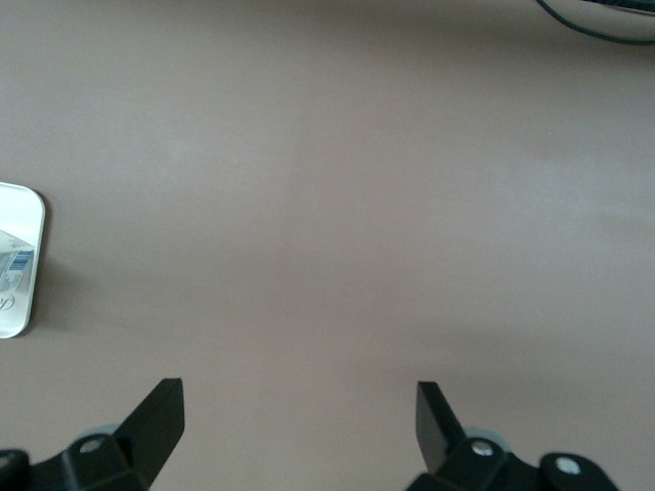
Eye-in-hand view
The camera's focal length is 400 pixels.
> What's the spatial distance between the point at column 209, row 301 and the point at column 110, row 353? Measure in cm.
around 17 cm
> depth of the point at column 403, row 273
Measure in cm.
around 57 cm
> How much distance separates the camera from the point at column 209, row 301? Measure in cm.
around 57 cm
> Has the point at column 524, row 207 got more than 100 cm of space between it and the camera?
no
